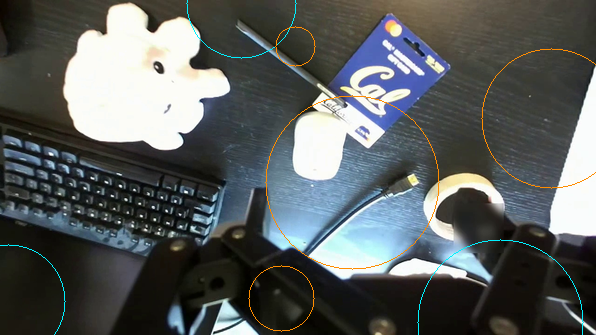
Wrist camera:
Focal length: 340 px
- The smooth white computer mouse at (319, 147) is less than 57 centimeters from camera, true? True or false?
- True
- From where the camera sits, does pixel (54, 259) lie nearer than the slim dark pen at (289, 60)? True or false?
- False
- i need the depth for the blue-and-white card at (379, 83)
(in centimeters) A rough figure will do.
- ~40 centimeters
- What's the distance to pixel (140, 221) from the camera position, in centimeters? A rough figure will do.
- ~48 centimeters
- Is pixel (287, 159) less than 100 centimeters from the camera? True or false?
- True
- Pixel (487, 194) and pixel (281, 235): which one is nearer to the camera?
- Pixel (487, 194)
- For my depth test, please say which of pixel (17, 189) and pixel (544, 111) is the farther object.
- Pixel (17, 189)
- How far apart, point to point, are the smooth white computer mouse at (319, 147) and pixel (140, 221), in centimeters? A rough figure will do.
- ~28 centimeters
